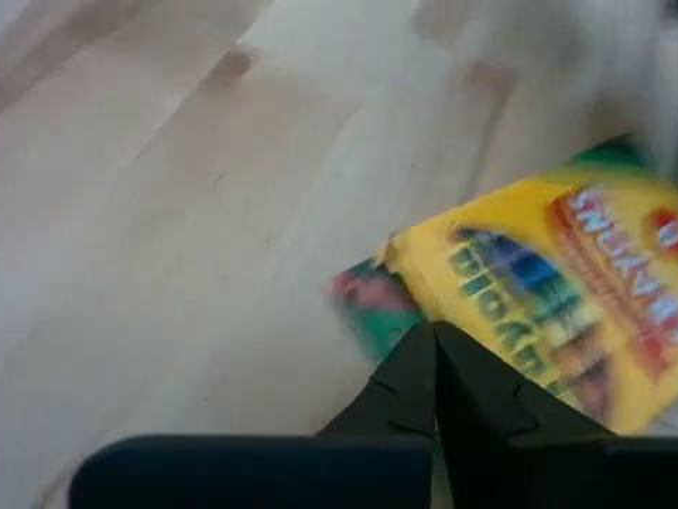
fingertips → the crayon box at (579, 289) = 4.1 centimeters
